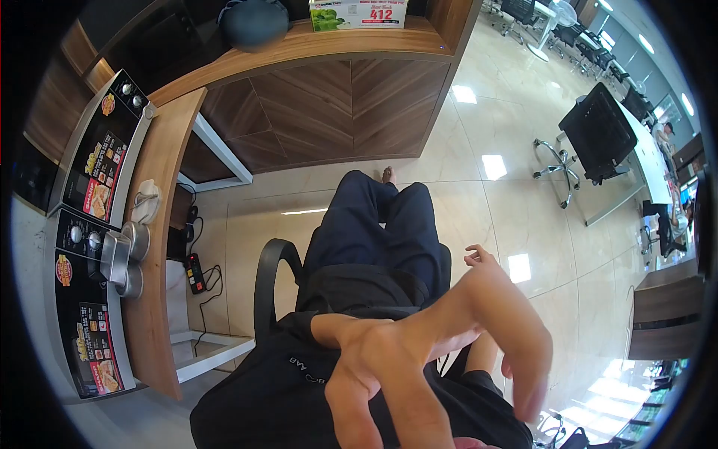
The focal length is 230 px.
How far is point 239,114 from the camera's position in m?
0.799

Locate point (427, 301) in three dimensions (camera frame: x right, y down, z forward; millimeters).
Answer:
(162, 197, 539)

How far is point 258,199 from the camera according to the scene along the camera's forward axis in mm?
1279

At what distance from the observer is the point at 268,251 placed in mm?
515

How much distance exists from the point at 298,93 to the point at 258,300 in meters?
0.745

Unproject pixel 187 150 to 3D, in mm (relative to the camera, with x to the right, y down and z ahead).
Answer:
(-1062, -441, 1034)

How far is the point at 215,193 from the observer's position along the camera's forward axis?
4.189 feet

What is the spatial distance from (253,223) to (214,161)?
45.8cm

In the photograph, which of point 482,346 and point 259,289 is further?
point 259,289

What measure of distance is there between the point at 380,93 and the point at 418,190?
0.441 meters

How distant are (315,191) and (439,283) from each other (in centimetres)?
90.1

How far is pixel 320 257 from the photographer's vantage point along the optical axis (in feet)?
1.911

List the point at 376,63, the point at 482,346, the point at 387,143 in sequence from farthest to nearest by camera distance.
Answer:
1. the point at 387,143
2. the point at 376,63
3. the point at 482,346

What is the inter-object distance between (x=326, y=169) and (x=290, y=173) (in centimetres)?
22.9

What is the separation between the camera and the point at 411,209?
0.667 m

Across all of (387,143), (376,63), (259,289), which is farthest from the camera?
(387,143)

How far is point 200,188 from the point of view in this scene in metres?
1.248

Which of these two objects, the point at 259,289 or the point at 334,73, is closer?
the point at 259,289

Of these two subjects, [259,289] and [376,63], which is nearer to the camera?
[259,289]

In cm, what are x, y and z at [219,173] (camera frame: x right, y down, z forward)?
(-87.6, -30.0, 117.5)

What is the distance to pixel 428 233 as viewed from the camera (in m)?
0.622

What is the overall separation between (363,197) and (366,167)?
0.702m

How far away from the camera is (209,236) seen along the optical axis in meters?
1.190
